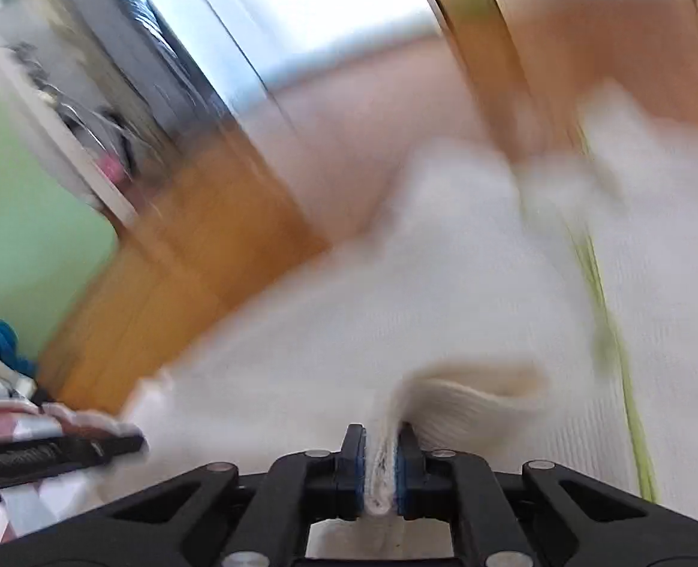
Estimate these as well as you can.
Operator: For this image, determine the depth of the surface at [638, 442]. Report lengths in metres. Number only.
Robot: 0.132
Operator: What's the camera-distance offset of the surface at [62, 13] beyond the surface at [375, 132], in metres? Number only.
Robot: 0.932
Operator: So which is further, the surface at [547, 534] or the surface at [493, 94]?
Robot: surface at [493, 94]
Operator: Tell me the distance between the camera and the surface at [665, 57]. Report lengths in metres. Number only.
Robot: 0.375
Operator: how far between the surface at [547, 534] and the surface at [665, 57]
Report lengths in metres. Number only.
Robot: 0.560
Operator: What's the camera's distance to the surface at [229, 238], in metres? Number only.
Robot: 0.548
